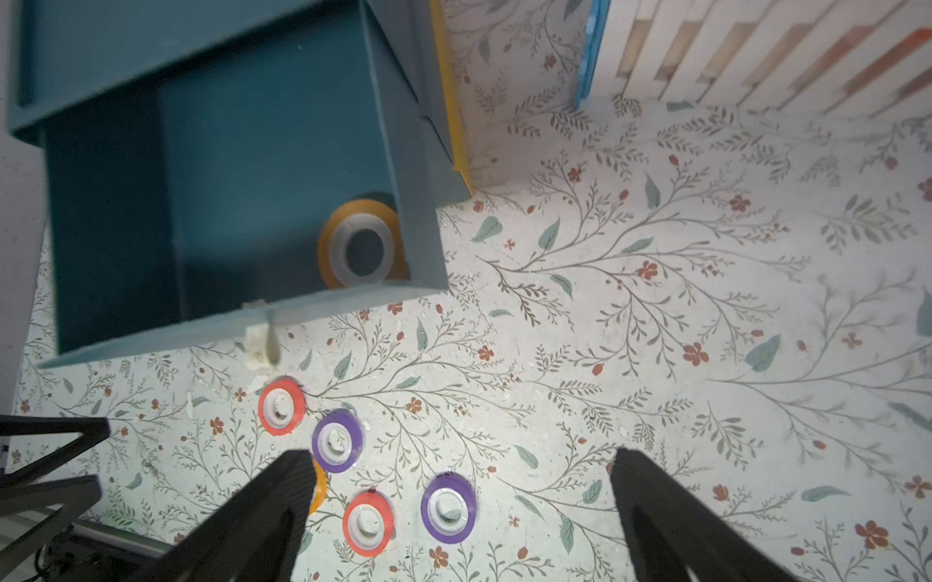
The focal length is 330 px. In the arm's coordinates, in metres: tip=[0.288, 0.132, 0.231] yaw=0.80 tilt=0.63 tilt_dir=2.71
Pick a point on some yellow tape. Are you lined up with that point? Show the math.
Yellow tape: at (357, 207)
Where the gripper would land if it went straight down: (519, 372)
Offset right in the image ≈ -0.082 m
Offset up in the image ≈ 0.104 m
Image right, in the arm's axes = (cos(yaw), sin(yaw)) = (cos(0.80), sin(0.80)) = (0.697, 0.717)
Image up, in the arm's axes = (-sin(yaw), cos(yaw)) = (-0.717, 0.697)
Move = offset right · image right + offset up · image up = -0.082 · (0.697, 0.717) + 0.104 · (-0.717, 0.697) = (-0.132, 0.014) m
New position = tip + move = (0.288, 0.132) + (-0.132, 0.014) = (0.156, 0.146) m
Distance to move = √((-0.132)² + 0.014²) = 0.133 m
Lined up (within 0.02 m)? 0.133 ≥ 0.02, so no
